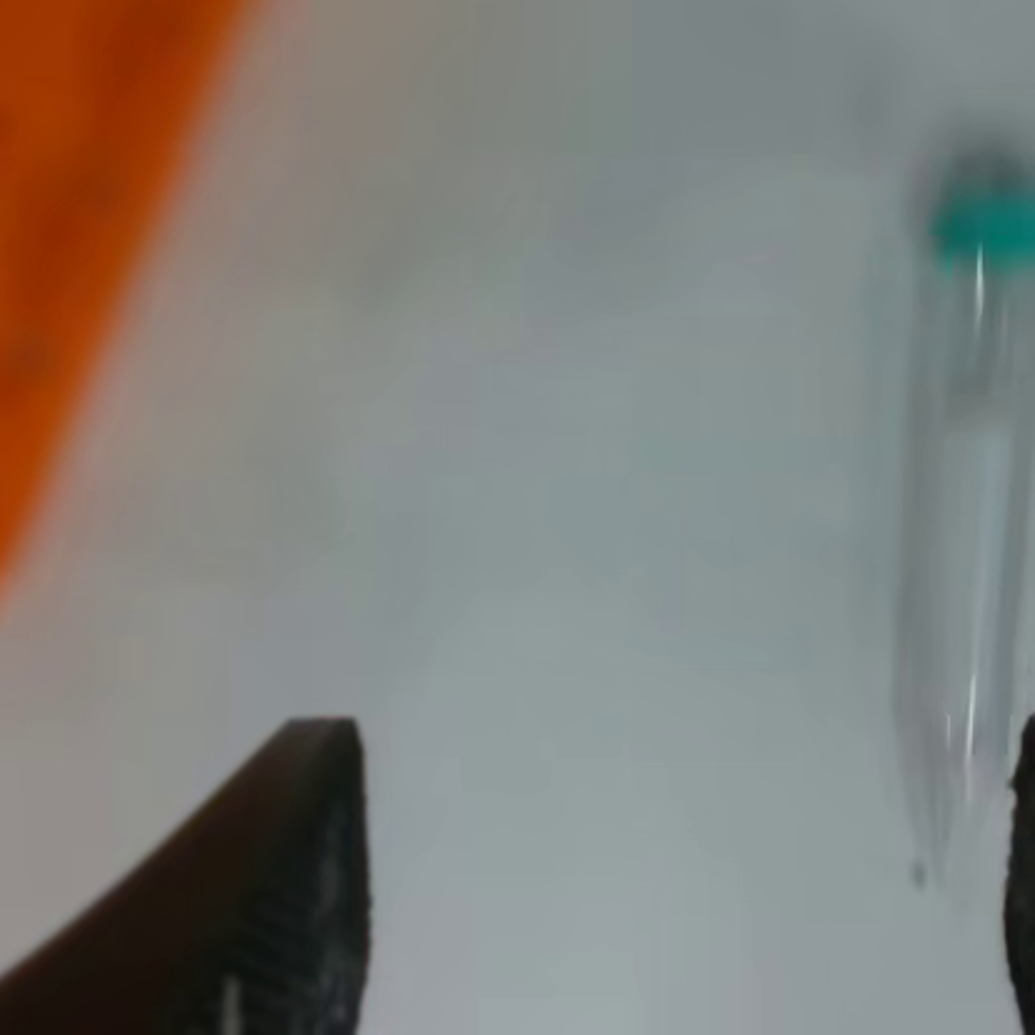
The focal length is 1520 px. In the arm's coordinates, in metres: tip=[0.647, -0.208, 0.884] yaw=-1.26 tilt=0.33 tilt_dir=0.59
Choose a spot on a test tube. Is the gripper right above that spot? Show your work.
Test tube: at (971, 511)
Spot straight below the gripper: (699, 549)
Offset right in the picture ≈ 0.045 m
Offset up in the picture ≈ 0.007 m
Picture right, in the arm's axes = (cos(yaw), sin(yaw)) = (cos(-1.26), sin(-1.26)) = (0.306, -0.952)
Picture up, in the arm's axes = (-sin(yaw), cos(yaw)) = (0.952, 0.306)
Move = offset right × picture right + offset up × picture up = 0.045 × (0.306, -0.952) + 0.007 × (0.952, 0.306) = (0.020, -0.041) m
Target = tip + move = (0.647, -0.208) + (0.020, -0.041) = (0.667, -0.249) m
Length of the move = √(0.020² + (-0.041)²) = 0.046 m
Lined up (within 0.02 m)? 0.046 ≥ 0.02, so no
